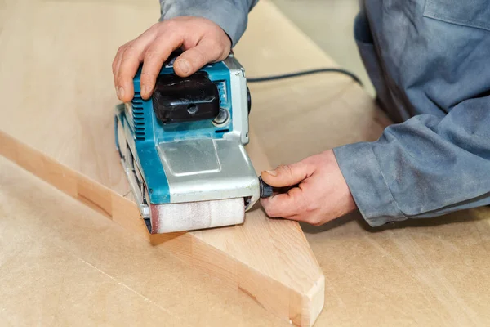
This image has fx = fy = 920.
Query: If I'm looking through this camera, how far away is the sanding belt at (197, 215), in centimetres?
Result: Somewhere near 105.2 centimetres.
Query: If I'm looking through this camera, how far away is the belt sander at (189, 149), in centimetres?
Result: Somewhere near 109.7 centimetres.
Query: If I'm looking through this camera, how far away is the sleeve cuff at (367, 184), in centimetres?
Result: Somewhere near 109.9 centimetres.
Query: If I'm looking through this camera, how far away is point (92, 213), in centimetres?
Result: Somewhere near 119.4 centimetres.
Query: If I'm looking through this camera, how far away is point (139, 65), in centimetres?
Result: Somewhere near 113.6 centimetres.
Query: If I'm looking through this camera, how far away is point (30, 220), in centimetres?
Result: Somewhere near 116.7 centimetres.
